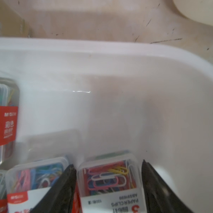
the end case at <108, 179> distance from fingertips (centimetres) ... 0.9
